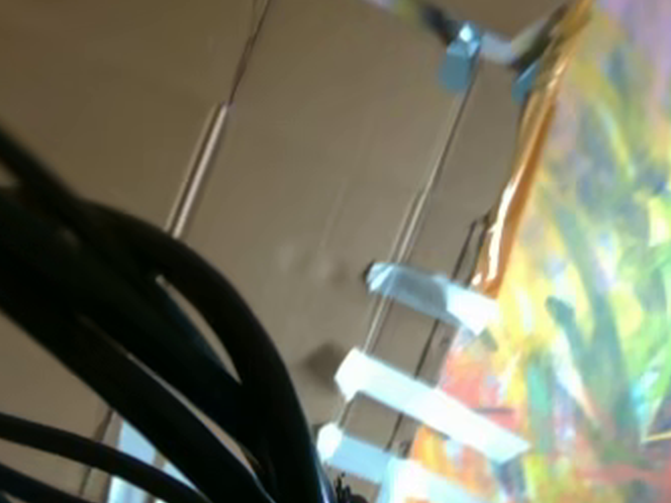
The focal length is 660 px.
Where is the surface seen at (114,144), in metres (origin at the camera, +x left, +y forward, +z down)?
(0.287, 0.853, -0.138)

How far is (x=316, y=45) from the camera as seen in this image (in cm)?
91.2

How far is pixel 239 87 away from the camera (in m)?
0.890

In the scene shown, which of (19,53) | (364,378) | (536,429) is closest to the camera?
(19,53)

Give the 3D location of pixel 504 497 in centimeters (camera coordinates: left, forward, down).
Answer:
(-26.1, 100.2, 38.2)

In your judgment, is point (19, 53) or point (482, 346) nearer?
point (19, 53)

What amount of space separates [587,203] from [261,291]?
502mm

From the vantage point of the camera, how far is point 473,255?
968 millimetres

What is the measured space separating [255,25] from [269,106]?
108mm

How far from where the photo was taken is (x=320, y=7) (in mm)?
913

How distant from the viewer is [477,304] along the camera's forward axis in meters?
0.971

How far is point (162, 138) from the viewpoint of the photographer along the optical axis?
2.845 feet

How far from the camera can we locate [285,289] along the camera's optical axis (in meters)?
0.912

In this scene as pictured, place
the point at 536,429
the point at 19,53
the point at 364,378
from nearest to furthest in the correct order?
the point at 19,53
the point at 364,378
the point at 536,429

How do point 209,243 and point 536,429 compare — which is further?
point 536,429

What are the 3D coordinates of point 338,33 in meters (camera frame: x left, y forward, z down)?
(-0.004, 0.919, -0.299)

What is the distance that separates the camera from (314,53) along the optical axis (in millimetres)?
912

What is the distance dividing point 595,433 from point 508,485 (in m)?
0.163

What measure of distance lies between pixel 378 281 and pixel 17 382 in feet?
1.650

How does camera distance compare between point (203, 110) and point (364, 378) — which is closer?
point (203, 110)

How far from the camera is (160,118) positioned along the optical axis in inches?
34.11

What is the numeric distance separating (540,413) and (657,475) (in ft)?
0.795

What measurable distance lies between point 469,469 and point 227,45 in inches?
27.82
